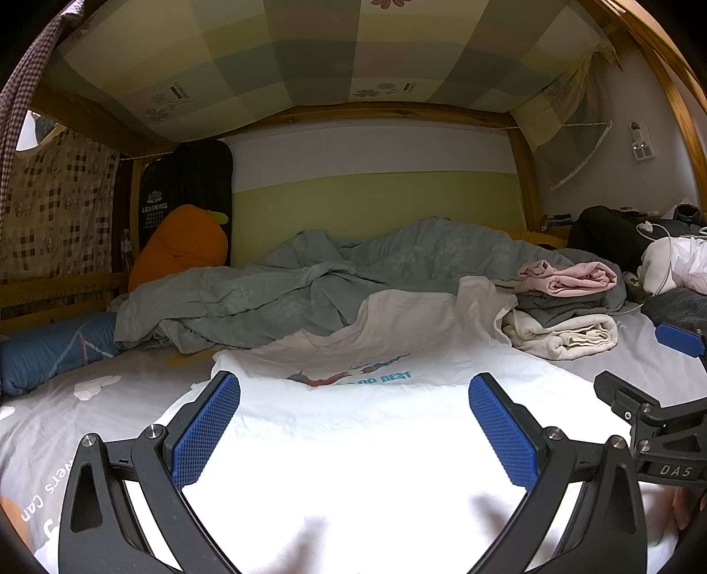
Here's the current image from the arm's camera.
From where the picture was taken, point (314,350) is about 53.0 centimeters away.
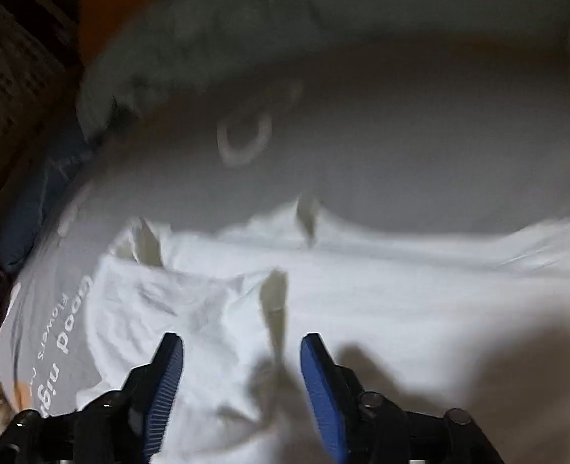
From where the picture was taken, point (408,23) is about 28.5 centimeters away.
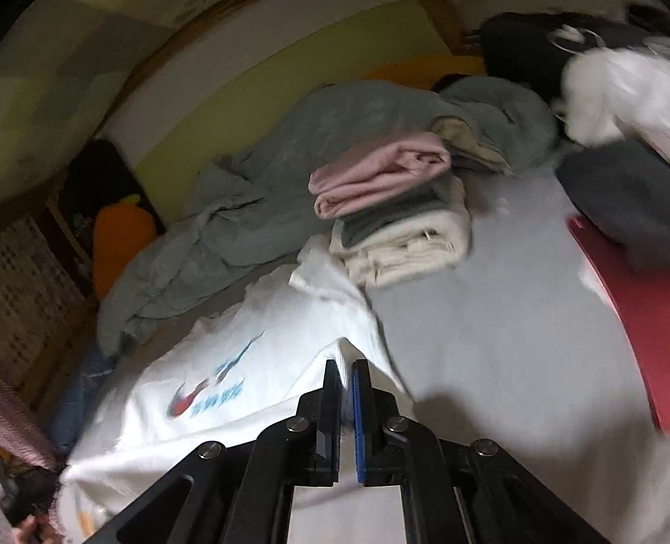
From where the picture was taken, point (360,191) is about 29.9 centimeters away.
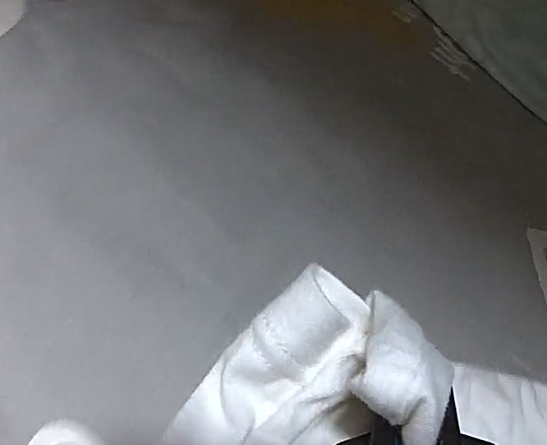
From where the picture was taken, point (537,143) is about 34.2 centimeters away.
